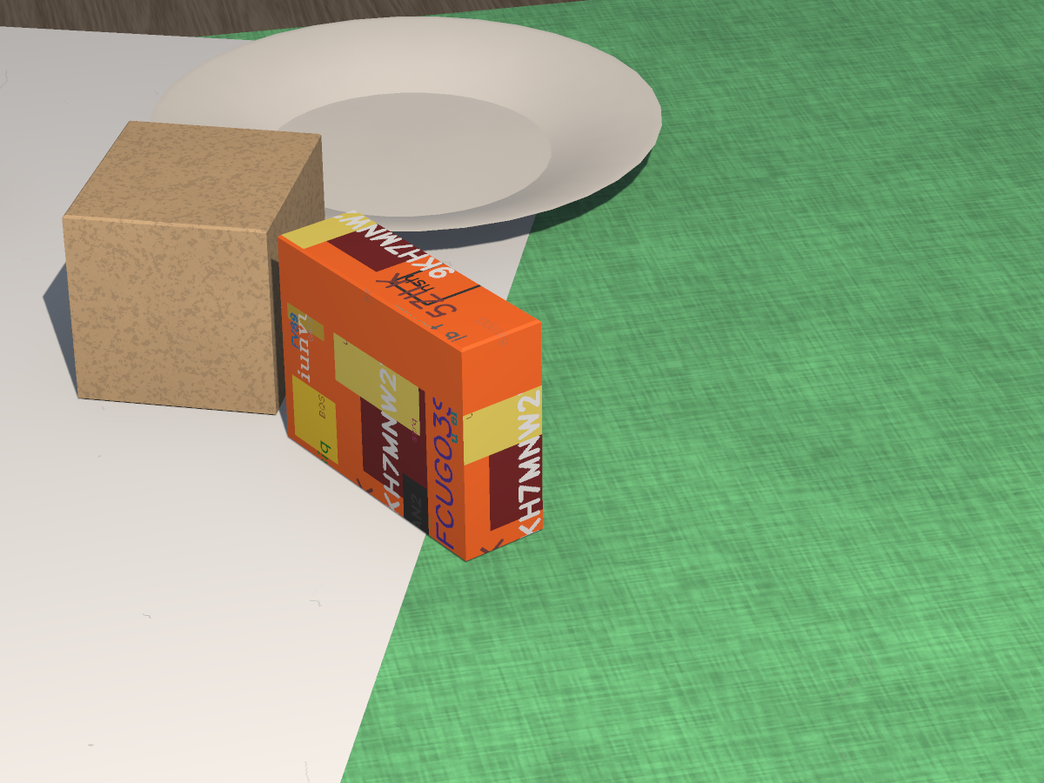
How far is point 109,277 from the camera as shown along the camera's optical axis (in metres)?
0.975

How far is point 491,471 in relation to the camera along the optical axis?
0.906m

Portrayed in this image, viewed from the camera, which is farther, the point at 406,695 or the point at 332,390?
the point at 332,390

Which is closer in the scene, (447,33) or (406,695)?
(406,695)

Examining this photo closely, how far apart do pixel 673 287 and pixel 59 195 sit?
0.756 feet

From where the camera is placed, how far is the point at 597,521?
934 millimetres

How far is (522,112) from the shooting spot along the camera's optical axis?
3.862 ft

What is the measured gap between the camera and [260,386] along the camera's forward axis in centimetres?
98.5

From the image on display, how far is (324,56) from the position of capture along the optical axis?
3.946ft

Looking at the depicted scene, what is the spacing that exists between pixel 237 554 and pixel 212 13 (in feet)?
8.311

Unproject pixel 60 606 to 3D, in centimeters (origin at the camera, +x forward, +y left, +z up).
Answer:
(89.6, 13.2, -6.2)

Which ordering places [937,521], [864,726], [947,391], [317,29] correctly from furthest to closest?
[317,29]
[947,391]
[937,521]
[864,726]

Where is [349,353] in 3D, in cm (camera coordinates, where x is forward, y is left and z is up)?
(93.0, 5.1, 1.1)

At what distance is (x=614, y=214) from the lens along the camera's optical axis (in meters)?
1.112

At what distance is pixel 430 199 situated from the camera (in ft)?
3.656

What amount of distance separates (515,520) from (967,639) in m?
0.137

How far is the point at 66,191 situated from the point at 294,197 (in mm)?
170

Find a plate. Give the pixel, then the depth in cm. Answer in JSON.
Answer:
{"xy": [433, 115], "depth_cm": 117.7}
